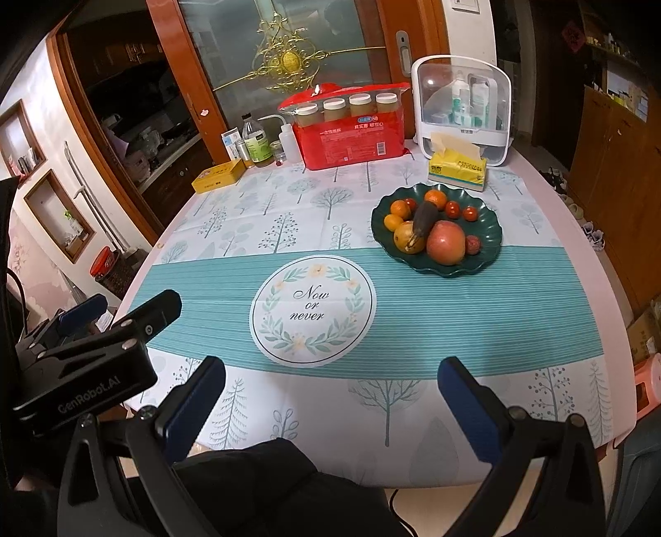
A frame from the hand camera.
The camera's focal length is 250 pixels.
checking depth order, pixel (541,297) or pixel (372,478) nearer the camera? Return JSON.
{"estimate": "pixel (372,478)"}

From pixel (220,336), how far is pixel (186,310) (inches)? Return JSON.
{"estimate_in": 4.8}

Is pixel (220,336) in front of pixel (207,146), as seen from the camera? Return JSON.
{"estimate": true}

